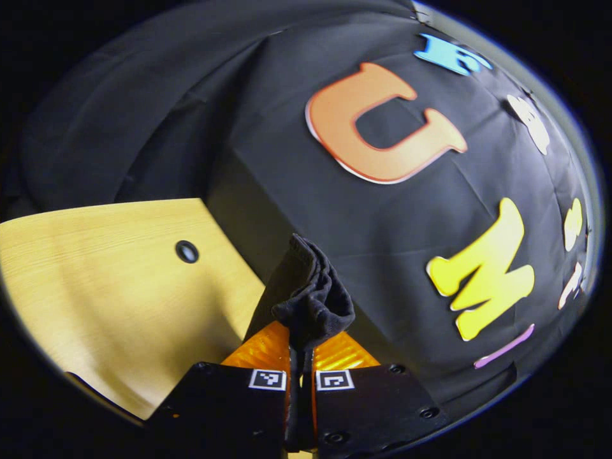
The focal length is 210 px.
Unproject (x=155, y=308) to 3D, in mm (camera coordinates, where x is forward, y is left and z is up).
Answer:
(225, 228, -133)

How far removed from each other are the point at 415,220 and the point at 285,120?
342 mm

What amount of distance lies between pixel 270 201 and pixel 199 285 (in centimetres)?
24.5

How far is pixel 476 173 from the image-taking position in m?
0.29

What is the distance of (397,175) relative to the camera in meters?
0.34

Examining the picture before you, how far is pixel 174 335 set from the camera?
21.7cm

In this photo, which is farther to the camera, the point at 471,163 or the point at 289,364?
the point at 471,163

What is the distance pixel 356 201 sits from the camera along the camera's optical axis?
37.4 centimetres

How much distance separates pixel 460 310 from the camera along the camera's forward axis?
1.144 ft

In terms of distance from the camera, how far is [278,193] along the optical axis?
41.2 centimetres

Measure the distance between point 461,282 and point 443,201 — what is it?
209mm

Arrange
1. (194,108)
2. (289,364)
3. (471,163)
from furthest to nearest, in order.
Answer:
(194,108)
(471,163)
(289,364)

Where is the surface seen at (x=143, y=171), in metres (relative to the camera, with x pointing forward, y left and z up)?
(0.417, 0.456, 0.190)

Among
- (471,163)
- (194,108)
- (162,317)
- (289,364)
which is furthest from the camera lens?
(194,108)

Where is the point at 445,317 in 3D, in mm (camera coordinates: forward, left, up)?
(367, -342, -242)

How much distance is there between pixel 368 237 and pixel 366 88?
0.34 meters

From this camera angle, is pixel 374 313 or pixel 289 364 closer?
pixel 289 364

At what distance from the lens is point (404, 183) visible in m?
0.34

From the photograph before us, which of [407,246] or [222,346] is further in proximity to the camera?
[407,246]

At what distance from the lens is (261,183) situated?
0.42 m

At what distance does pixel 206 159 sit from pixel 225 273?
32.1 cm

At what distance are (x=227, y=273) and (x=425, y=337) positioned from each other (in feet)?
1.76

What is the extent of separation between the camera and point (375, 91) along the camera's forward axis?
0.29 metres
